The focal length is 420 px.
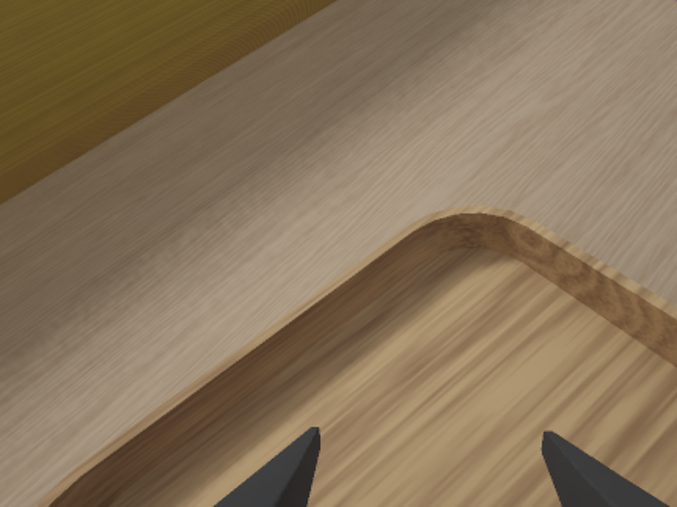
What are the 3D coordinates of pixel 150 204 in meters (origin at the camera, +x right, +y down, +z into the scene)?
(-0.148, -0.037, 0.367)

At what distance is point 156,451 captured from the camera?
206 mm

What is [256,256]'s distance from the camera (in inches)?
11.61

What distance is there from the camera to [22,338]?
304mm

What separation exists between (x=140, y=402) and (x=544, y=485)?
21.4 centimetres

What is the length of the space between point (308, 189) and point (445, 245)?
126 millimetres

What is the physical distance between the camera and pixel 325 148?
355 millimetres

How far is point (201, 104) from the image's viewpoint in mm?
457

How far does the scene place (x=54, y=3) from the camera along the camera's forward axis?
1.442 ft

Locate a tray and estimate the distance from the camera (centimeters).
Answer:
(462, 463), 17.0 centimeters

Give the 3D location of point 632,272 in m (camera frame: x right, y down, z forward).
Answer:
(0.161, 0.010, 0.208)

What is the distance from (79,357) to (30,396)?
32mm

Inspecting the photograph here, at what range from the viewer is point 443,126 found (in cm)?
33.4

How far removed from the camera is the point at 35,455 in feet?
0.789
